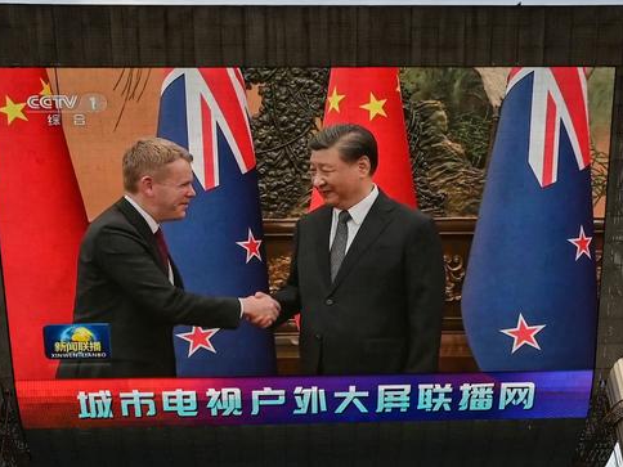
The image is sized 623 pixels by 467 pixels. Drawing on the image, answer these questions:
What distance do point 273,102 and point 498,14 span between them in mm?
6285

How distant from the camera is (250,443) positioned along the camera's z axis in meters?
28.8

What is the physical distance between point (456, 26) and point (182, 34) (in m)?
7.12

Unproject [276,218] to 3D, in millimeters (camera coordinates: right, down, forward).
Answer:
(-946, -413, 27384)

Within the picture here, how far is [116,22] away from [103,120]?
2.51 m

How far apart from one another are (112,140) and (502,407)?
42.2 feet

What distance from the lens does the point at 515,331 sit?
92.1 ft

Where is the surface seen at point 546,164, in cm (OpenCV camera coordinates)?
(626, -185, 2736)

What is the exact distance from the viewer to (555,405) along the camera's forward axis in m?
28.7

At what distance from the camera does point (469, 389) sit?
2824cm

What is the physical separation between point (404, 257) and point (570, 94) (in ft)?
20.3

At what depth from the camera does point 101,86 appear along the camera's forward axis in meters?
26.3

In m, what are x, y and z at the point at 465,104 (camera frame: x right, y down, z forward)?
(4.05, -3.39, 27.01)

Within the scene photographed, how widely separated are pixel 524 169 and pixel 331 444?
9.38 meters

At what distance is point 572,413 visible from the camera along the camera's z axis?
28856mm

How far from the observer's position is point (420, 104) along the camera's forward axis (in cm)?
2705

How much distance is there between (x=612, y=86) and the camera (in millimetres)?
27168

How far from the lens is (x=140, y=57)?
1038 inches
